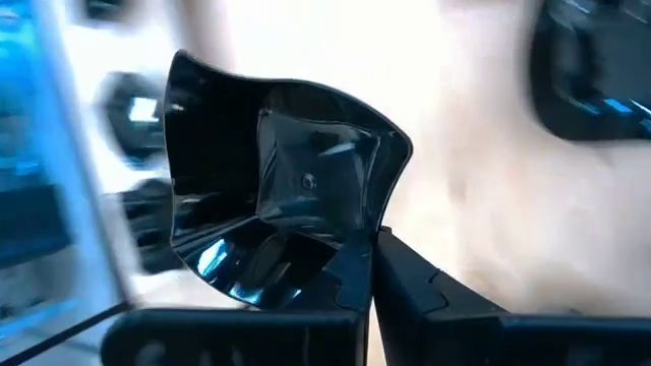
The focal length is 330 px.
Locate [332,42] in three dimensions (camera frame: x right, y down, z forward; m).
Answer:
(0.003, -0.116, 0.265)

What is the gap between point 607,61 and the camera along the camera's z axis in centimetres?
17.6

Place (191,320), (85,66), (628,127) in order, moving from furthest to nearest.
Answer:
(85,66) > (628,127) > (191,320)

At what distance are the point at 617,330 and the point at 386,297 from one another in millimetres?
55

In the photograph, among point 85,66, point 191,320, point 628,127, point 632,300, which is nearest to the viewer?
point 191,320

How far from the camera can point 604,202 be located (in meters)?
0.198

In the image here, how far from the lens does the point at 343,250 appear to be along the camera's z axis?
0.281 feet

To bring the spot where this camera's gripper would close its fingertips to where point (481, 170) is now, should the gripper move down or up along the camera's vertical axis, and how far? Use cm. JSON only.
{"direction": "up", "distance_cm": 3.0}

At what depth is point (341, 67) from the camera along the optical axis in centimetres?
26.5

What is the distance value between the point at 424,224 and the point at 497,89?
106 millimetres

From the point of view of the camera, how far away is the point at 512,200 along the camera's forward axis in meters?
0.221

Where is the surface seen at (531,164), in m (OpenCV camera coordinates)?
(0.132, -0.014, 0.213)

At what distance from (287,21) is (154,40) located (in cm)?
14.2

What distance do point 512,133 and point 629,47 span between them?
6.9 cm

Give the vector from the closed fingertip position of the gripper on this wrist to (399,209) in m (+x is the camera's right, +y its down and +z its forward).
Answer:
(0.045, -0.001, 0.149)

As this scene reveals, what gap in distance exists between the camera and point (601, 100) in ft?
0.577

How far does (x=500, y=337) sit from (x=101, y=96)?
16.25 inches

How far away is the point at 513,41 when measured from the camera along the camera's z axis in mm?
209

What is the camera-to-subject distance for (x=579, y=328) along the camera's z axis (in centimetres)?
3.4

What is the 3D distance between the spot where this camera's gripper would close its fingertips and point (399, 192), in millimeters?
154

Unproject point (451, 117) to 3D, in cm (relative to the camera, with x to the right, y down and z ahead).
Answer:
(8.6, -4.9, 23.2)

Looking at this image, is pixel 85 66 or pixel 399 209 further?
pixel 85 66

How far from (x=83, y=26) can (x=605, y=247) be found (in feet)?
1.608

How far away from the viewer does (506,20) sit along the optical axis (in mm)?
209

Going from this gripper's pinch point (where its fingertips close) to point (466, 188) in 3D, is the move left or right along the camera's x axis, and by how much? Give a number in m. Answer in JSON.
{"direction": "right", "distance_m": 0.088}

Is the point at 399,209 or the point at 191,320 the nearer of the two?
the point at 191,320

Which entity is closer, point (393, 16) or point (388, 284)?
point (388, 284)
